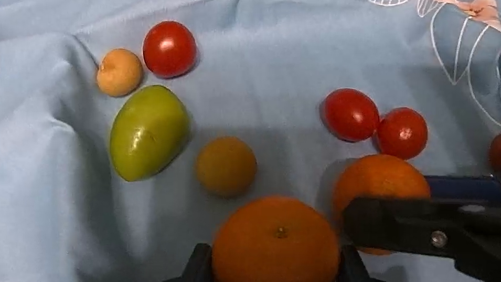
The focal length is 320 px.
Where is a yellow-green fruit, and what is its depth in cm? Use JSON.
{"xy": [227, 166], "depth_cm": 13.2}
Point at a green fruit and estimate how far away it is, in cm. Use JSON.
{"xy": [148, 133], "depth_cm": 12.7}
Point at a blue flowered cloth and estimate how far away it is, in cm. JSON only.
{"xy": [73, 259], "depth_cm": 9.3}
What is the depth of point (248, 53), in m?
0.189
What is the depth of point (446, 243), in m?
0.083
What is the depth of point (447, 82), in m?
0.203
